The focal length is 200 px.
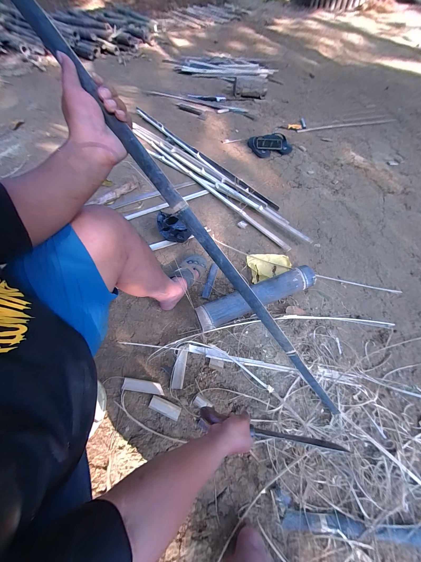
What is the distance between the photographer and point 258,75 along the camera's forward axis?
6.239 feet

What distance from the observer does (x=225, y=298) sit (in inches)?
28.65

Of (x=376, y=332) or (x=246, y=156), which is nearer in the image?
(x=376, y=332)

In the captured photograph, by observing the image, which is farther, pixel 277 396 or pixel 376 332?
pixel 376 332

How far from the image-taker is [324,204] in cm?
109.1

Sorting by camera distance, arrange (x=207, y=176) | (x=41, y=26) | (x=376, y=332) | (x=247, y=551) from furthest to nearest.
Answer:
(x=207, y=176)
(x=376, y=332)
(x=247, y=551)
(x=41, y=26)

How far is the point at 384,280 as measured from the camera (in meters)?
0.85

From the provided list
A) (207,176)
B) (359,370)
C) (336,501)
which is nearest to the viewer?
(336,501)

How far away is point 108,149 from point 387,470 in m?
1.00

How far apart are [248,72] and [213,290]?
7.742 feet

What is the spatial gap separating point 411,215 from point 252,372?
1190 millimetres

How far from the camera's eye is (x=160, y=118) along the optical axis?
148.9cm

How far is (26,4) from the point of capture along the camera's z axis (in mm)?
266

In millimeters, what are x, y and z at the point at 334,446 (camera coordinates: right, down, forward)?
(318, 424, 511)

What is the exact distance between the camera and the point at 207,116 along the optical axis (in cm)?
152.6

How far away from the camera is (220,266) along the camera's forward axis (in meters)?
0.42

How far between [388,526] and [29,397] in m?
0.86

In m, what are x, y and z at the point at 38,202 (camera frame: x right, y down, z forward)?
(-0.271, -0.123, 0.314)

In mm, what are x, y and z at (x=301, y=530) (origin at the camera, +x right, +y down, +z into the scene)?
(228, 626, 500)

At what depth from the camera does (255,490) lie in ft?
1.77

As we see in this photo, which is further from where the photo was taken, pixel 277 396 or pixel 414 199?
pixel 414 199

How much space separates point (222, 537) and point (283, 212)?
1190mm

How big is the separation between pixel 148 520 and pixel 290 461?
46.3 centimetres
